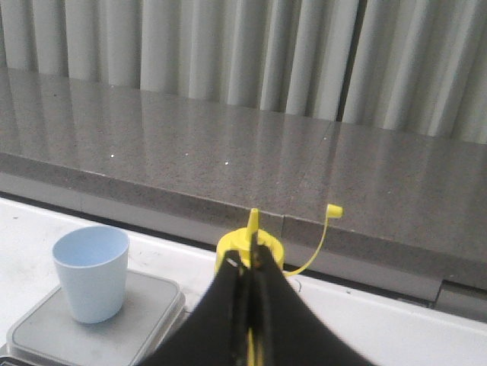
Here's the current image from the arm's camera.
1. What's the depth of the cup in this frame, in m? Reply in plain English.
0.416 metres or so.
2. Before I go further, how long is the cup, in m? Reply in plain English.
Probably 0.101 metres.
